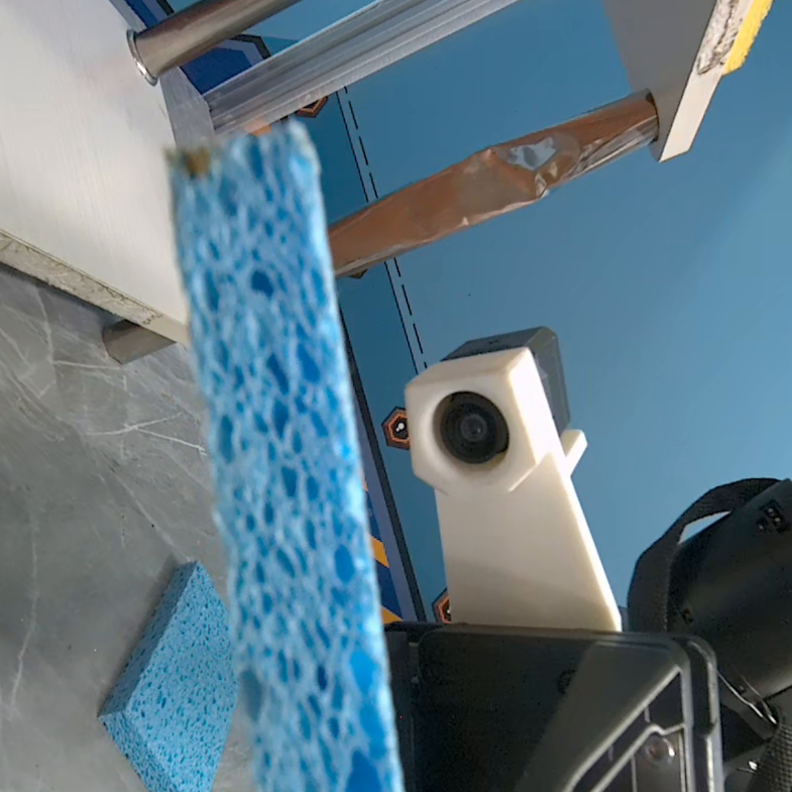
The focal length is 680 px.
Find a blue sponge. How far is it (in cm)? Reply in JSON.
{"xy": [171, 702], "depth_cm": 35.1}
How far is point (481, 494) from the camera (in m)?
0.195
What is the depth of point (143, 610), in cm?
37.8
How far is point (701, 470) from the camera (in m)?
0.679
